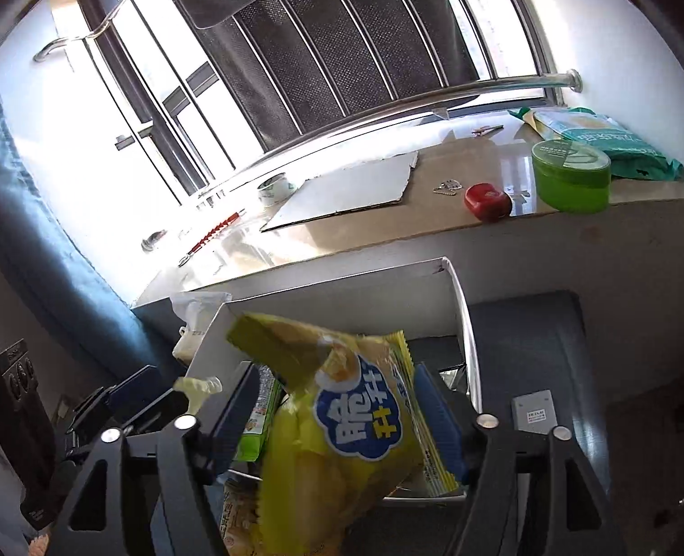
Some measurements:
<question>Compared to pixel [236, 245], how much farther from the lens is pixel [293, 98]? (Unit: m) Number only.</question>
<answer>0.084</answer>
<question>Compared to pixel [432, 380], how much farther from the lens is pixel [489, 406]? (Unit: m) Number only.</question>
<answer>0.133</answer>
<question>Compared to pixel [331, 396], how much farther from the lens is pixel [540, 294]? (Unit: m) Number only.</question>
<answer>0.195</answer>
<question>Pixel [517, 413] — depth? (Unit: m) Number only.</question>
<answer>0.200</answer>
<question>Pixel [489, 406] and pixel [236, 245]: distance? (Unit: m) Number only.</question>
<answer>0.495</answer>
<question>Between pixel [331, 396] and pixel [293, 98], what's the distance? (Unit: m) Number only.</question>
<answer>0.721</answer>
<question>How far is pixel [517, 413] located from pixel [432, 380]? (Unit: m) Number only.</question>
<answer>0.187</answer>
